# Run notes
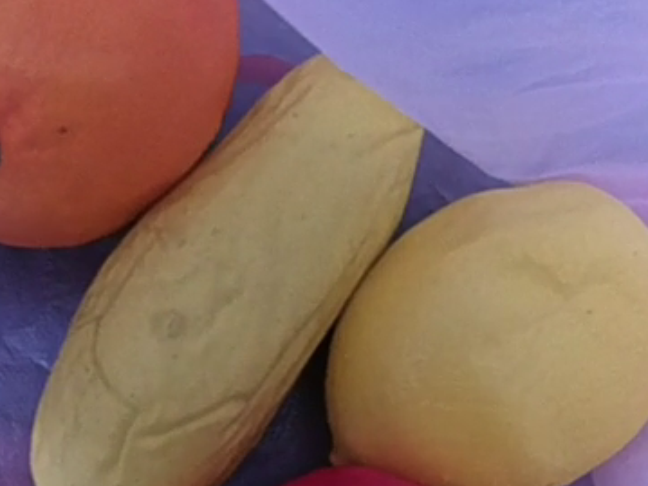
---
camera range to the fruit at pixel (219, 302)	99 mm
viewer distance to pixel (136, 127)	96 mm
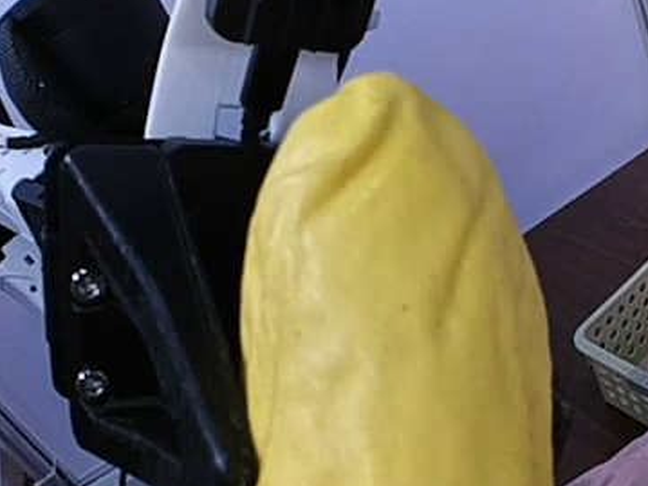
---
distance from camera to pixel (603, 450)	427 mm
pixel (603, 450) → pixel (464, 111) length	444 mm
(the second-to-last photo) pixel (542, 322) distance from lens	110 mm
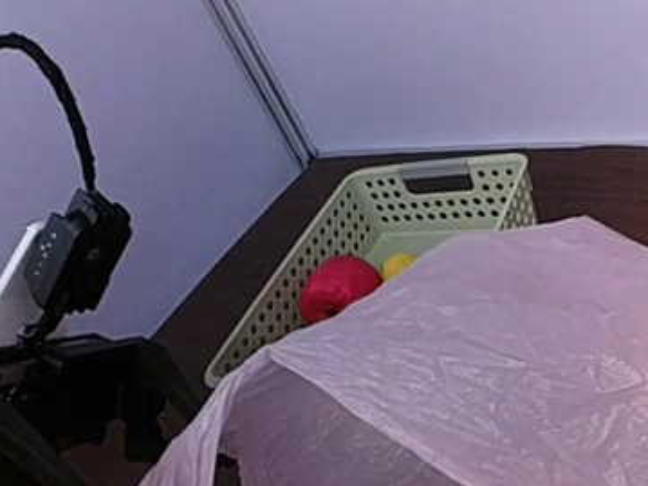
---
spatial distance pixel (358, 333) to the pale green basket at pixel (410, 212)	415 mm
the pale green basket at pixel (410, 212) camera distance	651 mm
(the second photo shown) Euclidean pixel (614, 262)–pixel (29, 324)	649 mm
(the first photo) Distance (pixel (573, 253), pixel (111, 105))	89 mm
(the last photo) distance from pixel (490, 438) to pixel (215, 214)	756 mm
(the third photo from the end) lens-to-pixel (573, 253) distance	114 mm
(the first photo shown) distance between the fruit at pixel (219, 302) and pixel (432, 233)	44 mm
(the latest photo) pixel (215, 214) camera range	911 mm
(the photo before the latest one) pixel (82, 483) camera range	703 mm
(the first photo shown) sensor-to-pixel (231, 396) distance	98 mm
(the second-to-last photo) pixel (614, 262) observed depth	603 mm
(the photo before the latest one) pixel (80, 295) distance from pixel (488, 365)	83 mm
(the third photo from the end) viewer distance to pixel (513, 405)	107 mm
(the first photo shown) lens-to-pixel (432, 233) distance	118 mm
